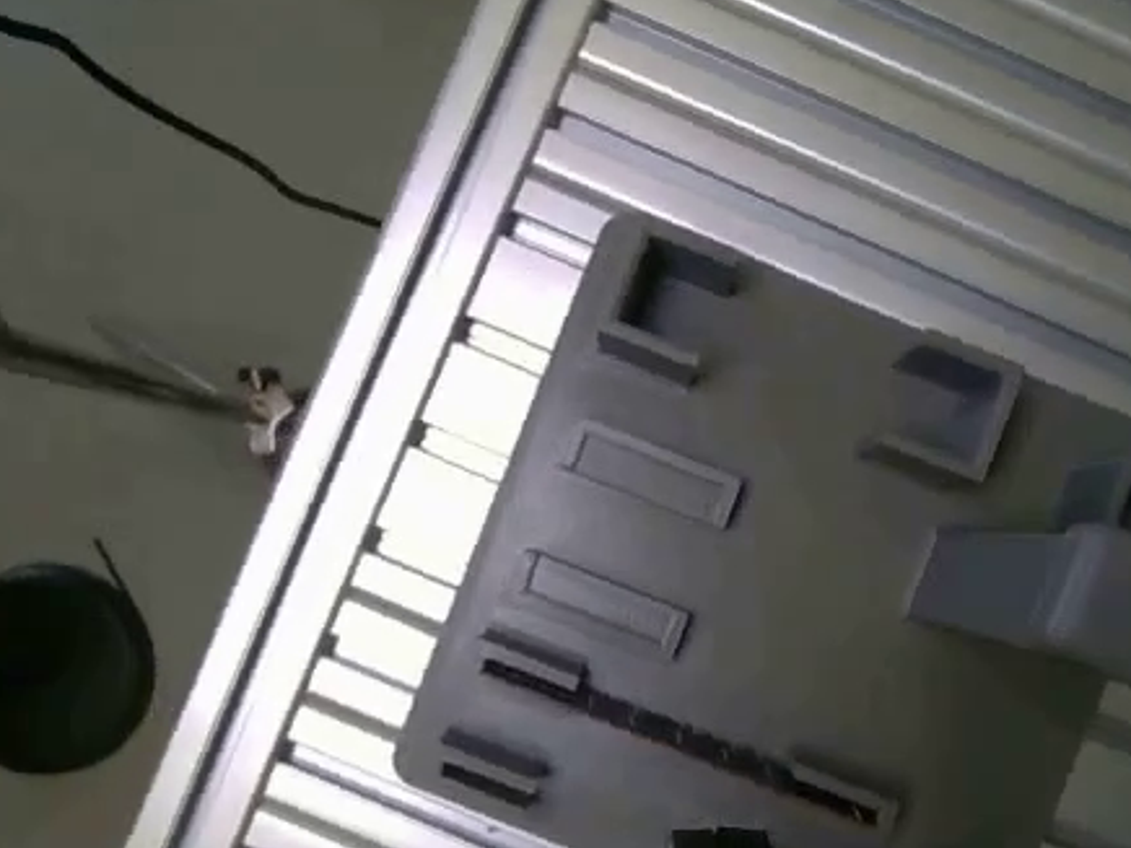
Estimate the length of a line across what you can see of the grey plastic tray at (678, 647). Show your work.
Actual size ≈ 21.4 cm
Edges: (502, 491), (1085, 722)
Apparent size = √((1085 − 502)² + (722 − 491)²) = 627 px
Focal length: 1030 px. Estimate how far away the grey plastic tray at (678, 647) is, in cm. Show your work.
Depth = focal length × actual size ÷ apparent size = 1030 × 21.4 ÷ 627 = 35.2 cm
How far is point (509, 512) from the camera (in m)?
0.342
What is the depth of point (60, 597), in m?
1.110
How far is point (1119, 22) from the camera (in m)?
0.348
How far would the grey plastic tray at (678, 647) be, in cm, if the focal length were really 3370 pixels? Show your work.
Depth = focal length × actual size ÷ apparent size = 3370 × 21.4 ÷ 627 = 115.0 cm
